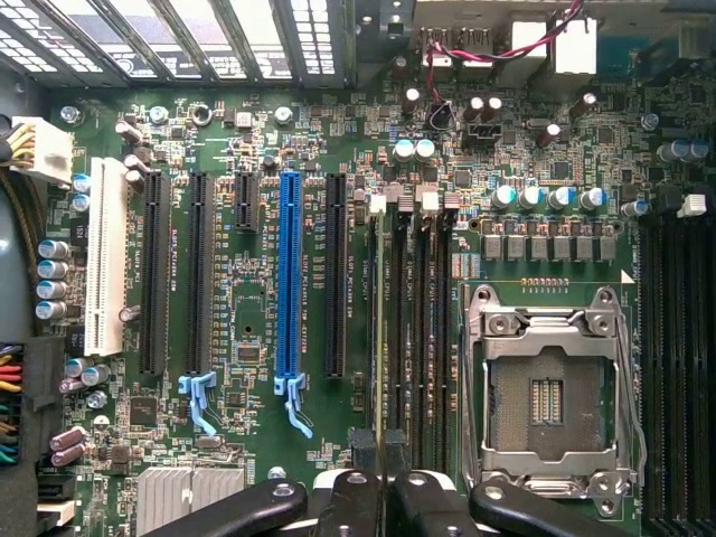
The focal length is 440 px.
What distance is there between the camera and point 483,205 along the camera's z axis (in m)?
0.20

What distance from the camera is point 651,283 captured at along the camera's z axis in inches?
7.89

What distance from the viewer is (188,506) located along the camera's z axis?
0.19 m

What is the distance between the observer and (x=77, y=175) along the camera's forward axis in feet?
0.67

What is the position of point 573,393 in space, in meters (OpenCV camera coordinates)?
(0.098, 0.054, 0.198)

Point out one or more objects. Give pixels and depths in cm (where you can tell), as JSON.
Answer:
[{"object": "CPU socket", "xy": [547, 391], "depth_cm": 19.8}, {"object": "ram", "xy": [379, 335]}]

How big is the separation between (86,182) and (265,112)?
0.09 metres

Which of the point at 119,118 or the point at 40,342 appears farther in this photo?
the point at 119,118

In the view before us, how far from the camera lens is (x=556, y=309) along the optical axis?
20.0cm

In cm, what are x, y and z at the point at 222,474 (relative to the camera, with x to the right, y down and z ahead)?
(-6.0, 9.0, 19.5)

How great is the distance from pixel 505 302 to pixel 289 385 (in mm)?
104

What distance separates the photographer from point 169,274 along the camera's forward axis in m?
0.20

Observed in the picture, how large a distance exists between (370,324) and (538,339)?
0.07 metres

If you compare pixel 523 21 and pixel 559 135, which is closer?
pixel 523 21

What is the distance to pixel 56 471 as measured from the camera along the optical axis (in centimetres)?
19.9

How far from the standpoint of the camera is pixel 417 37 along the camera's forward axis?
193 mm

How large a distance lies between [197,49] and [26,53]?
0.233 feet
